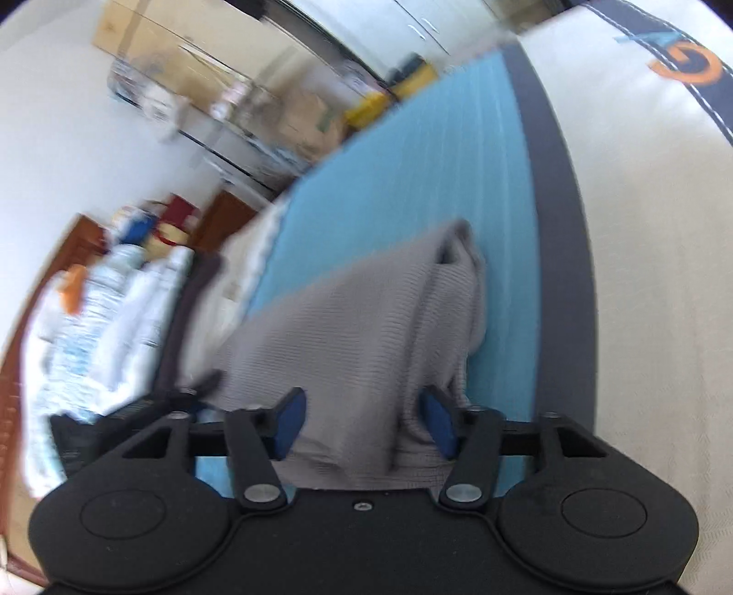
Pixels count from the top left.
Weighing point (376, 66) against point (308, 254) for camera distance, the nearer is point (308, 254).
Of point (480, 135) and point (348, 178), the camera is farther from point (348, 178).
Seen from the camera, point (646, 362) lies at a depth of 5in.
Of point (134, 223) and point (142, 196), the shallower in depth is point (134, 223).
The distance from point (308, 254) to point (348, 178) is 6in.
